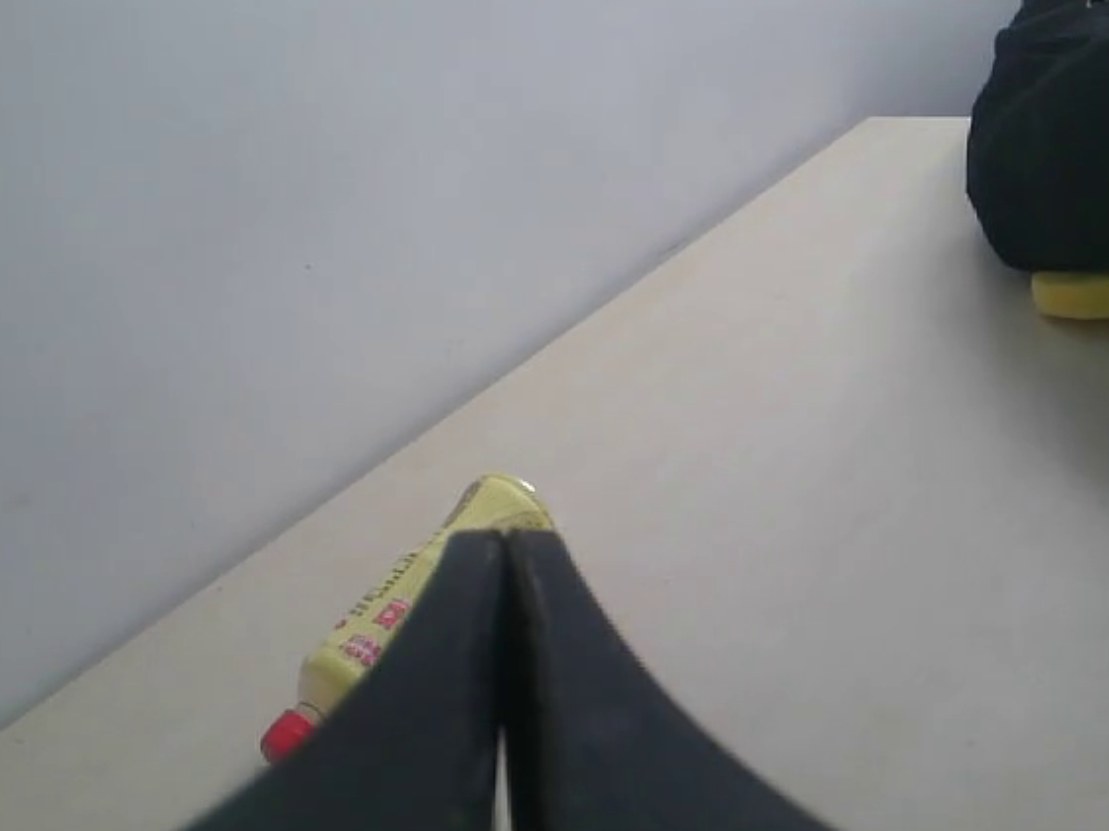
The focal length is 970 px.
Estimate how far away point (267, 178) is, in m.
0.67
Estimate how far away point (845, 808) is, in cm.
40.1
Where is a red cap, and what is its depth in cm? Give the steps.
Pixel: (291, 721)
Opposite edges: (264, 755), (302, 717)
Apparent span = √((302 - 264)² + (755 - 717)²) = 54 px
Real span ≈ 2.7 cm
Depth = focal length · real span / apparent span = 970 · 2.7 / 54 = 48.5 cm
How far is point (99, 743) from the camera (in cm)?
58.6
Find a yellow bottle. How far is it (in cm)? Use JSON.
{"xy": [500, 504], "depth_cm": 56.1}
